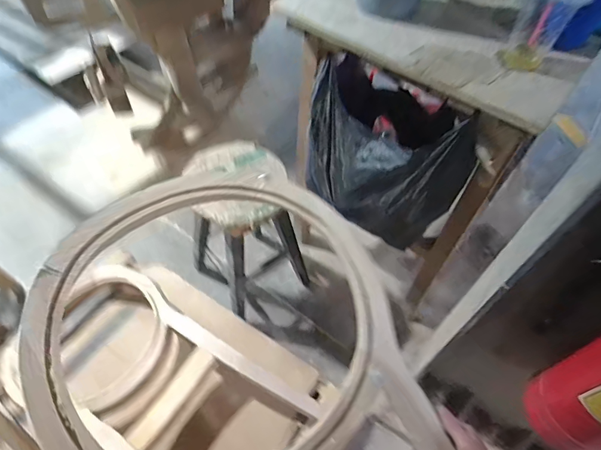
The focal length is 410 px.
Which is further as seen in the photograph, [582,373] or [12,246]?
[12,246]

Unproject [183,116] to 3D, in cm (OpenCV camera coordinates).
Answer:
(-55.5, -51.5, 194.8)

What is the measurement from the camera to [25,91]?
209.3 cm

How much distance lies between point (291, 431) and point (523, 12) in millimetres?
1172

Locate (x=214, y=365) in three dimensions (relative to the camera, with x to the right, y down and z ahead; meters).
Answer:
(-0.244, 0.398, 1.165)

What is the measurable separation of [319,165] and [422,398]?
642 millimetres

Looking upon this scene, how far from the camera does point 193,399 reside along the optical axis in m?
1.134

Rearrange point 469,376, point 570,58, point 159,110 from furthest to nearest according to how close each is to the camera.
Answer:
point 159,110
point 469,376
point 570,58

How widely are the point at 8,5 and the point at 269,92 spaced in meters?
1.309

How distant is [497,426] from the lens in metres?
1.161

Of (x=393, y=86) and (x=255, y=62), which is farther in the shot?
(x=255, y=62)

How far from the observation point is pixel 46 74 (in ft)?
6.239

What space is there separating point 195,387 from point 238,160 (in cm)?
64.1

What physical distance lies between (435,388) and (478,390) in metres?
0.122

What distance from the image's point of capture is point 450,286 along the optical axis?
154.1 centimetres

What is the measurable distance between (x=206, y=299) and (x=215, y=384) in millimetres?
280

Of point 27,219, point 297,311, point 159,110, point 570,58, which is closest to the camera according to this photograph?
point 570,58

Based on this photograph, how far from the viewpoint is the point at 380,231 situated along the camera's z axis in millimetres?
1087

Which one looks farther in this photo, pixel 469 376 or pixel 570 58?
pixel 469 376

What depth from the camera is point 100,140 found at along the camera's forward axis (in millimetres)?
1951

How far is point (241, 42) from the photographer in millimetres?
1916

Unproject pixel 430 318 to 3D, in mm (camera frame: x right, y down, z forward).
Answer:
(465, 336, 1474)

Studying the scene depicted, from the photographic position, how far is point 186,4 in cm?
144.1
